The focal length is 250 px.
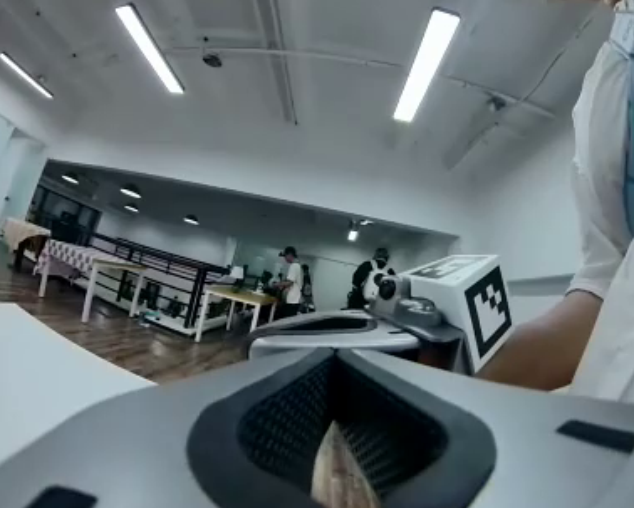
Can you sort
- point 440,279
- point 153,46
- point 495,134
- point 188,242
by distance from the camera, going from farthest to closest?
1. point 188,242
2. point 495,134
3. point 153,46
4. point 440,279

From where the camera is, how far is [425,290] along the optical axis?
177 millimetres

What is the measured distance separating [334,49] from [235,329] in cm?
417.7

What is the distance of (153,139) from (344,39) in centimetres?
336.0

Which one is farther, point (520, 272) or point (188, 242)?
point (188, 242)

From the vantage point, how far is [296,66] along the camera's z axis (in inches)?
93.06

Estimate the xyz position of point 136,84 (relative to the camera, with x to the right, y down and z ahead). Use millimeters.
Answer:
(-2854, -2557, 3005)

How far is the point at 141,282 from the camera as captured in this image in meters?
3.03

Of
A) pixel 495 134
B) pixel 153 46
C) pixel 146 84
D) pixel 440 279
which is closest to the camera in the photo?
pixel 440 279

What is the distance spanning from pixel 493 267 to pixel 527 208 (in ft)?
8.90

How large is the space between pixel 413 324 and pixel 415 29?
8.525 feet

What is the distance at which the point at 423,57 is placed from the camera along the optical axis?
4.532 ft

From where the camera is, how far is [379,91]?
2469 millimetres

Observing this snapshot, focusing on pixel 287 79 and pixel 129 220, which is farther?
pixel 129 220

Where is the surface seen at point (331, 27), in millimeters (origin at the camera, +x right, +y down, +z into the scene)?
(104, -2100, 1838)

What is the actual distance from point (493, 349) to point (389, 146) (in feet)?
12.05

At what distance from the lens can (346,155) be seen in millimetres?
3354

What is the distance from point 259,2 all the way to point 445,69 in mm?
1821

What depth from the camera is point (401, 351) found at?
0.14 m

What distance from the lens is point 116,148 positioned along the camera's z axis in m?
3.58

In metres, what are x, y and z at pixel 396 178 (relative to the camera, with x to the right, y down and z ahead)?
(1.090, -1.033, 3.270)

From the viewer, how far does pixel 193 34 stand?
2.17m

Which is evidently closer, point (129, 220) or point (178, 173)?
point (178, 173)
